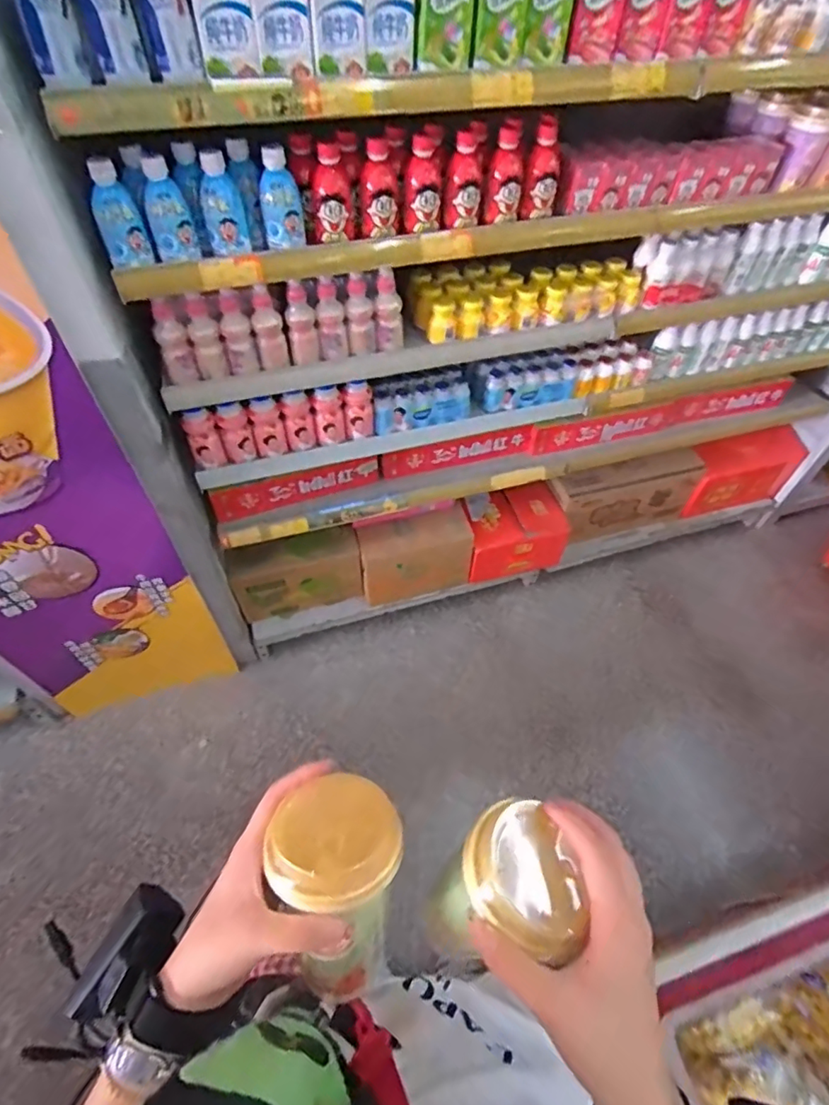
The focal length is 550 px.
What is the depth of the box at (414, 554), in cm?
151.8
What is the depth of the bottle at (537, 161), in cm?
86.6
